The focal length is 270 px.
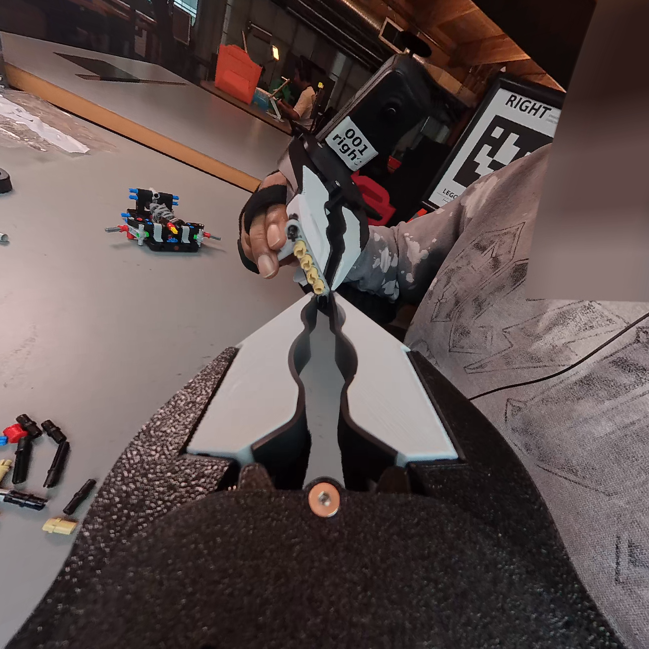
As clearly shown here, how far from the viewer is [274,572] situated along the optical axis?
0.043 m

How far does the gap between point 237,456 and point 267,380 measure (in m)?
0.024

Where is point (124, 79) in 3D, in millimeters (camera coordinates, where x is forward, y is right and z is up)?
(754, -555, 679)

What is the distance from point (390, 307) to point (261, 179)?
1.412 feet

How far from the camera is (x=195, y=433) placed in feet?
0.222

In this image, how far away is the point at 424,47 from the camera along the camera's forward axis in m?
3.006

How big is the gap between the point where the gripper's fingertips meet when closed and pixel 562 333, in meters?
0.175

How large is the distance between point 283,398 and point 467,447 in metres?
0.048

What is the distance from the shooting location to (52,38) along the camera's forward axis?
231.2 centimetres

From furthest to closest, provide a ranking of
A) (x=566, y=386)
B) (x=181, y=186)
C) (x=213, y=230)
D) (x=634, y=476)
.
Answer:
(x=181, y=186), (x=213, y=230), (x=566, y=386), (x=634, y=476)

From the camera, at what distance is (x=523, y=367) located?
20.7cm

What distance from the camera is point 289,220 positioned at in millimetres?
169

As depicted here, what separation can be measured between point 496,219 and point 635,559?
10.66 inches

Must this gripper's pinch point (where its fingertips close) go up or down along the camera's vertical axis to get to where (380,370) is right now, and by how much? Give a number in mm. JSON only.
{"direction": "down", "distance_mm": 29}

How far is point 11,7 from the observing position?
6.376ft

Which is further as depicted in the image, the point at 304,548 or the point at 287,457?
the point at 287,457

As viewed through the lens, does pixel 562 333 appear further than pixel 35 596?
Yes

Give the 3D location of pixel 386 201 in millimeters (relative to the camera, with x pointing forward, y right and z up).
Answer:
(1028, 233, 464)

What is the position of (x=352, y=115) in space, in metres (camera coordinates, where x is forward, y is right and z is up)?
(0.213, 0.022, 0.164)

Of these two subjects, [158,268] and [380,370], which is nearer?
[380,370]

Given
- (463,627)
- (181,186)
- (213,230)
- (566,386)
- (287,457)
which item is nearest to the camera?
(463,627)

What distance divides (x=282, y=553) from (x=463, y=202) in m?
0.398

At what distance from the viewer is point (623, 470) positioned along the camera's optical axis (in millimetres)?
154

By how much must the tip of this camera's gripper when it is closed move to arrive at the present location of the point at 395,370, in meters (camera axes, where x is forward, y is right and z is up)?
(-0.065, 0.023, -0.029)

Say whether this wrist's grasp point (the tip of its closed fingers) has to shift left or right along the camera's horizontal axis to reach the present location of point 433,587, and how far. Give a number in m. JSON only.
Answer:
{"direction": "right", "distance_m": 0.017}

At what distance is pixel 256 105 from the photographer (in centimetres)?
253.8

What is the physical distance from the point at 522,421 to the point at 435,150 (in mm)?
1253
